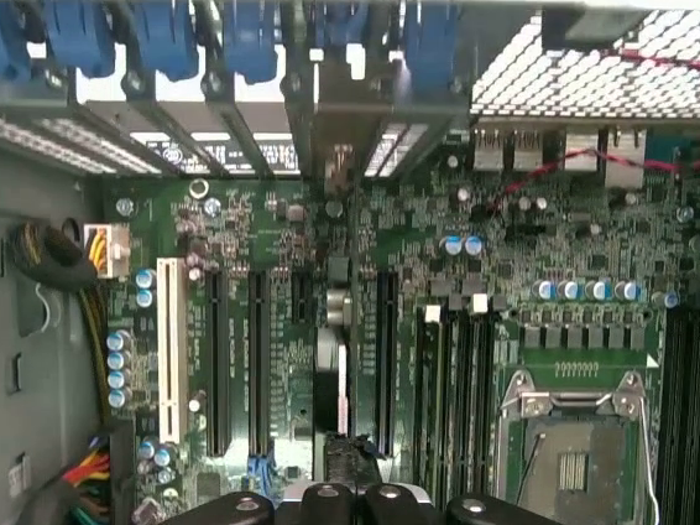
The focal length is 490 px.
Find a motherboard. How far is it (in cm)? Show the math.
Pixel: (469, 322)
Edges: (108, 319), (664, 359)
Apparent size = sqrt((664 - 108)**2 + (359 - 319)**2) = 557 px
Real size ~ 27.6 cm
Distance from the camera = focal length * real size / apparent size = 490 * 27.6 / 557 = 24.3 cm
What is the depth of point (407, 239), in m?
0.236
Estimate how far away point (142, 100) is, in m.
0.125
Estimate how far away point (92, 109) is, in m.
0.133
